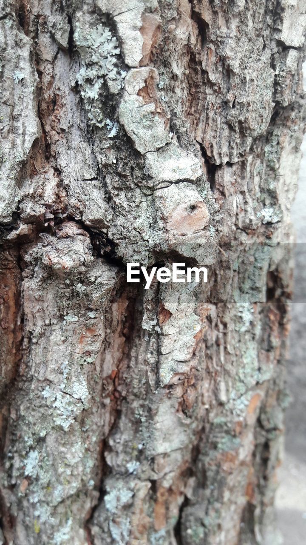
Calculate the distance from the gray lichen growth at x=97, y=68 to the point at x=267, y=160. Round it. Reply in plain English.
approx 13 centimeters
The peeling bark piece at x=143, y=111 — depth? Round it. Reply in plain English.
About 27 centimeters.
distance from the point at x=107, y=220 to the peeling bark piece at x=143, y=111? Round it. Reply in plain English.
They're about 7 centimeters apart.
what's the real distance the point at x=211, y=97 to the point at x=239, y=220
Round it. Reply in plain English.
Around 8 centimeters, point to point.
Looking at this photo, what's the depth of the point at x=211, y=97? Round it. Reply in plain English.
It's roughly 30 centimeters from the lens.
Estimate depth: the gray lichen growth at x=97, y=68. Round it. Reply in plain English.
Depth: 27 centimeters.
